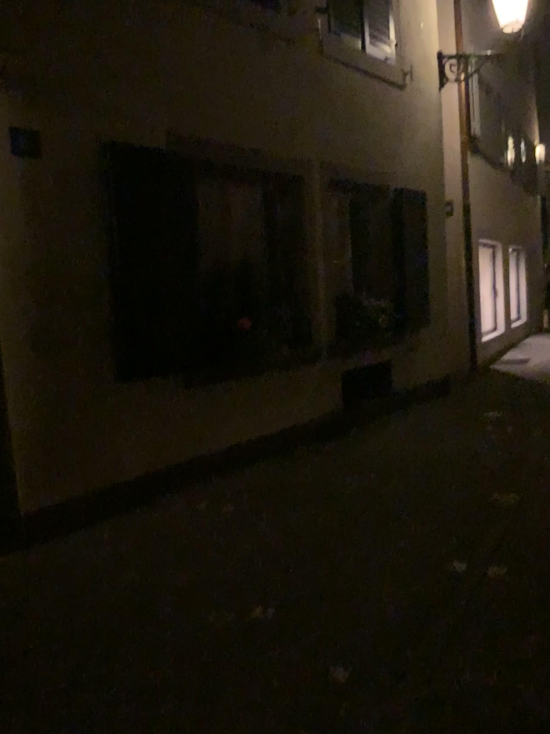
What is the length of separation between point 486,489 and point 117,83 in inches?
141

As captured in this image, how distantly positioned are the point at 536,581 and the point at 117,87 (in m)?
3.81

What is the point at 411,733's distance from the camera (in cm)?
234

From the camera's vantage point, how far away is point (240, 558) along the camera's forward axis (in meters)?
3.81

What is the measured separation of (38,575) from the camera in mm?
3665

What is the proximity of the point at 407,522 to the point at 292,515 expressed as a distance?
27.6 inches

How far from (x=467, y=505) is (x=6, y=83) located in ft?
12.0

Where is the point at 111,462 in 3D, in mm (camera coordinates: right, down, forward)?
(-1069, 629, 4660)

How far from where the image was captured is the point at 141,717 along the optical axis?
2.50 meters

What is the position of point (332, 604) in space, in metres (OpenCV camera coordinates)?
(0.26, 1.09, 3.26)

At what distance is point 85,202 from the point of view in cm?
443

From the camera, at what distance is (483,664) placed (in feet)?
8.87

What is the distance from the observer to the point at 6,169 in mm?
3960

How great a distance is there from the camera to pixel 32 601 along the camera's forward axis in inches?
133

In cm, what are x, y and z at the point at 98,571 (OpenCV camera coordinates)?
(-92, 106, 369)

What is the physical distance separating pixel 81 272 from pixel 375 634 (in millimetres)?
2762

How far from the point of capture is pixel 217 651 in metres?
2.89
